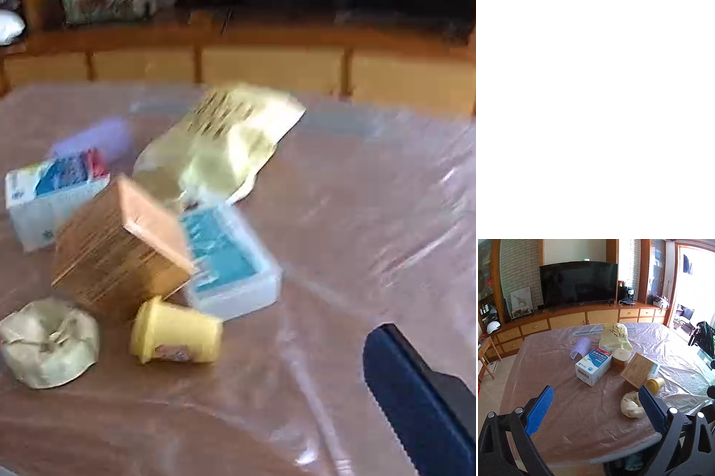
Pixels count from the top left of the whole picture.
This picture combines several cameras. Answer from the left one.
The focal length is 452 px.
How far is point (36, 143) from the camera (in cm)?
46.1
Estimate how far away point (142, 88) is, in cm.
55.3
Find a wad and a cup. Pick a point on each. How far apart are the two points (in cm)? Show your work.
Wad: at (50, 345), depth ≈ 22.9 cm
Cup: at (175, 334), depth ≈ 23.0 cm
Difference in the image plane ≈ 6.8 cm
Depth difference = 23.0 − 22.9 = 0.1 cm
Straight-line distance = √(difference in the image plane² + depth difference²) = √(6.8² + 0.1²) = 6.8 cm
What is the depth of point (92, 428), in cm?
21.3
